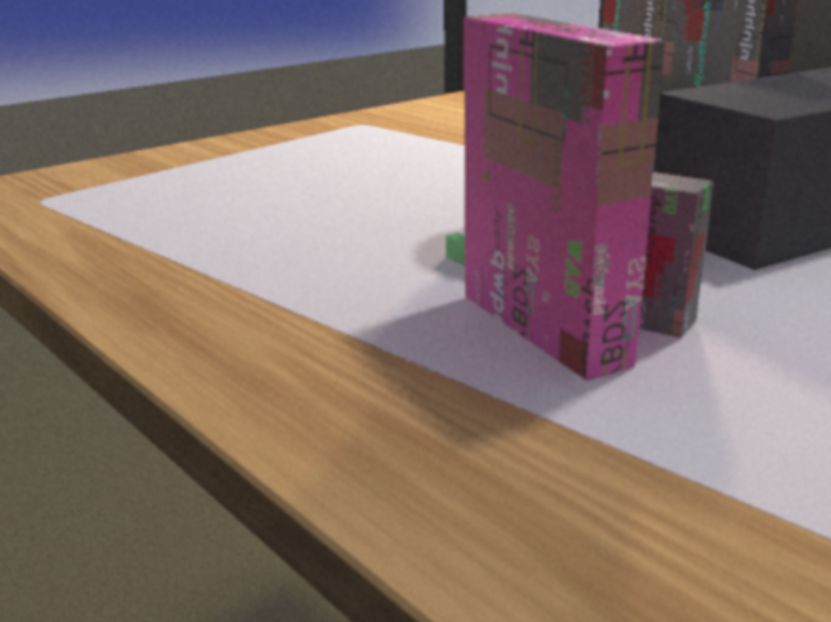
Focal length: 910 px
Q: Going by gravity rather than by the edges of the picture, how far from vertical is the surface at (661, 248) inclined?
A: 0 deg
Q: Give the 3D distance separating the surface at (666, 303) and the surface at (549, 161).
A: 10cm
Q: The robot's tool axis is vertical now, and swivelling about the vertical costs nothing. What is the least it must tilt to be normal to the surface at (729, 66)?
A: 90 deg
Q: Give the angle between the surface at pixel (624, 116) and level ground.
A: 90 deg
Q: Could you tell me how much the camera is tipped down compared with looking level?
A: 24 deg
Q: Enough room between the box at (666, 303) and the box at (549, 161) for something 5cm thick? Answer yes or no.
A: No
